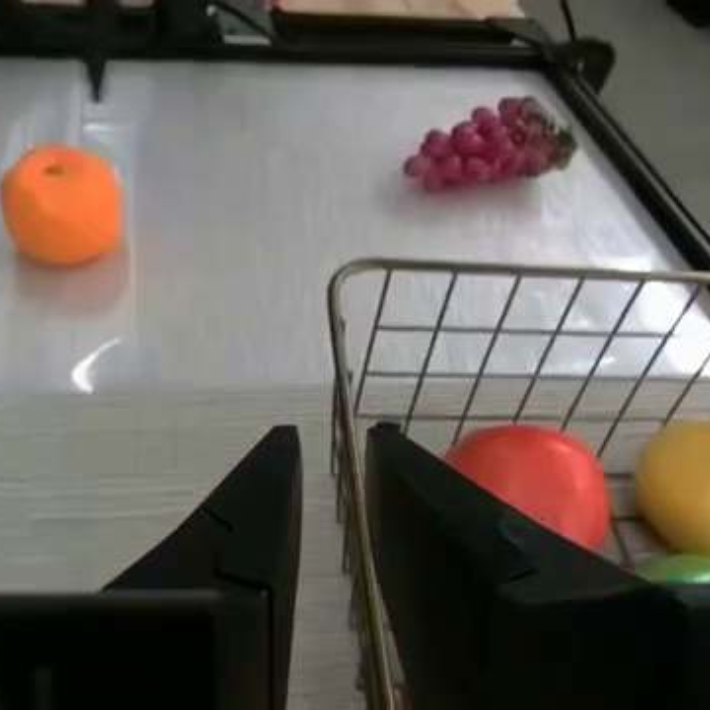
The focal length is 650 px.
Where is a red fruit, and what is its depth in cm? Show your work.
Position in the image: (529, 484)
Edge pixels: (474, 432), (613, 511)
Size in pixels = √((613 - 474)² + (511 - 432)²) = 160 px
Physical size ≈ 6.7 cm
Distance from the camera = focal length × physical size / size in pixels = 650 × 6.7 / 160 = 27.2 cm
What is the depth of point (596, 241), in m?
0.485
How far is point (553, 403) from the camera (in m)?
0.381
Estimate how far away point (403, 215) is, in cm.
48.0
